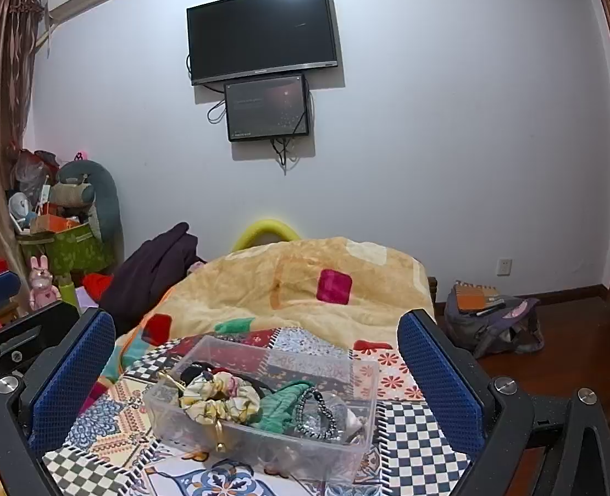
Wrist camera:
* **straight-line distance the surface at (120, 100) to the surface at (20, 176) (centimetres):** 86
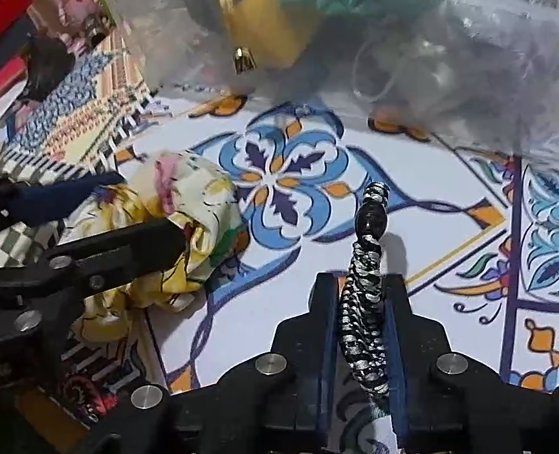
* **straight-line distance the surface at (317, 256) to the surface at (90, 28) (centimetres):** 107
